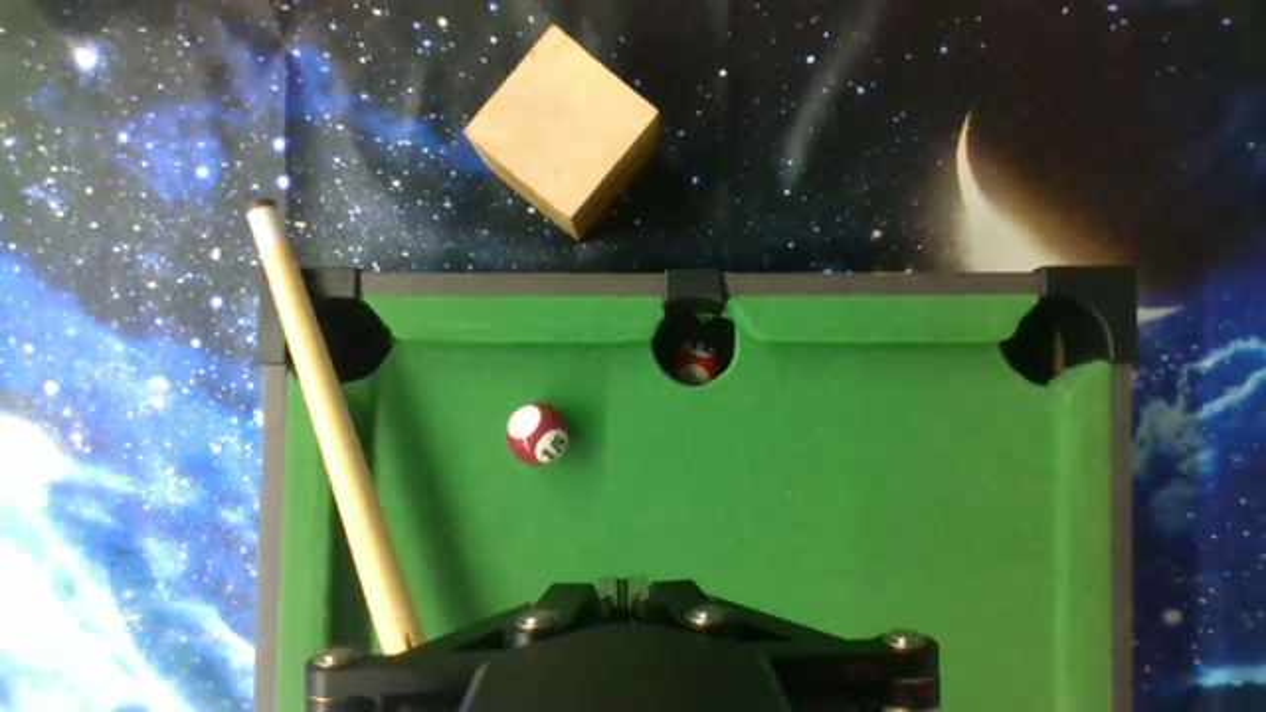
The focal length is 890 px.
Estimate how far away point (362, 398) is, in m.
0.365
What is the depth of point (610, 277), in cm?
35.2
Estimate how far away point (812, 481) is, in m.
0.363
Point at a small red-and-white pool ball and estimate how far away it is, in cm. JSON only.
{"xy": [539, 438], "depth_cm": 34.0}
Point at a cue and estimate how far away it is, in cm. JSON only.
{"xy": [398, 625], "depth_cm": 32.5}
